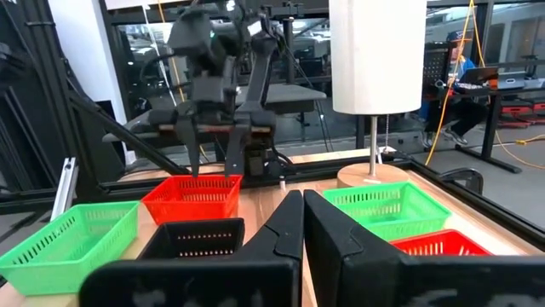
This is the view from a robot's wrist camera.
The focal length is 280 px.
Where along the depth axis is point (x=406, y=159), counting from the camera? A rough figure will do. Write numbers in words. Sixty-seven centimetres.
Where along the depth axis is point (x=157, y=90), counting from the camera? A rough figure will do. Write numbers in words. Three hundred fourteen centimetres.
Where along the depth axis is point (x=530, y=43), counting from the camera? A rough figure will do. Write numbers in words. Three hundred forty-one centimetres.
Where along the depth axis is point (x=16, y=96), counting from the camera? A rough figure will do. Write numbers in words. Two hundred one centimetres.
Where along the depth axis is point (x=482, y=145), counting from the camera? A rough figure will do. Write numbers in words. Two hundred eighty-nine centimetres.
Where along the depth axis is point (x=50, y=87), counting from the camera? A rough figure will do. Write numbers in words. Fifty centimetres.
